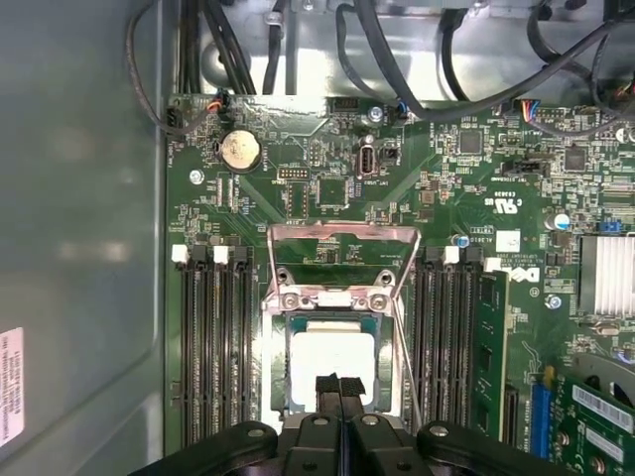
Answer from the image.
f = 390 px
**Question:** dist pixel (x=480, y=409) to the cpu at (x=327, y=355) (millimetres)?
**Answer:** 85 millimetres.

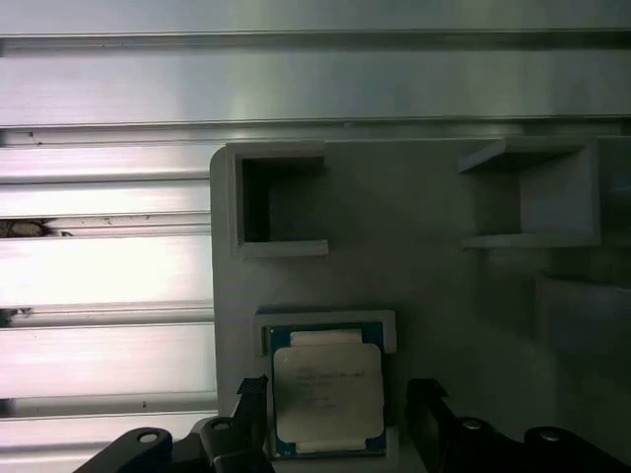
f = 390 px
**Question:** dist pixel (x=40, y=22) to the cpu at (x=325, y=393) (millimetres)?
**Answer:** 201 millimetres.

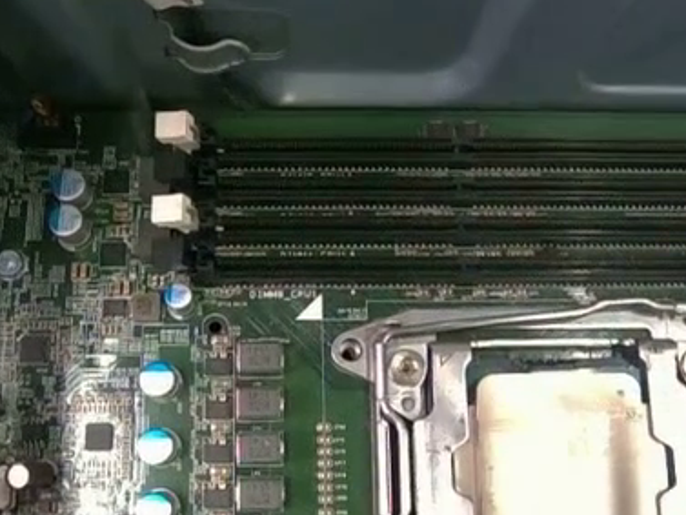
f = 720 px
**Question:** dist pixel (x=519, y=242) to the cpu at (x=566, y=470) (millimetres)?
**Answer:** 57 millimetres.

